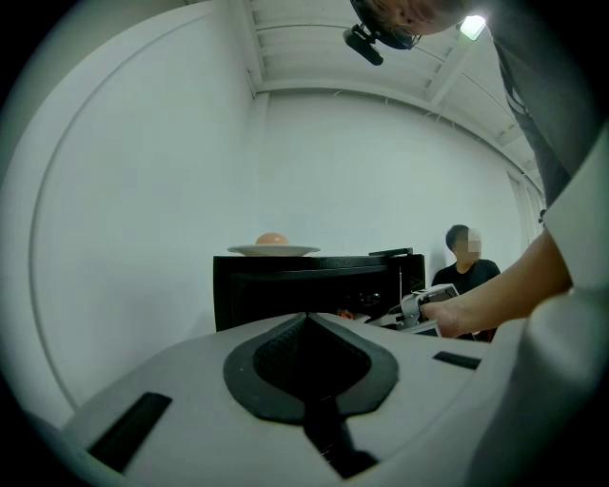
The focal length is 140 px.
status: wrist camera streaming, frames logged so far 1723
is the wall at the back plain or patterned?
plain, no pattern

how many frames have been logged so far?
1723 frames

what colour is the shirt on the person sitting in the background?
the shirt is black.

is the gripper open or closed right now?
it looks closed, with the black fingers meeting at the tip.

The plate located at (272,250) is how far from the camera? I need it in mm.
180

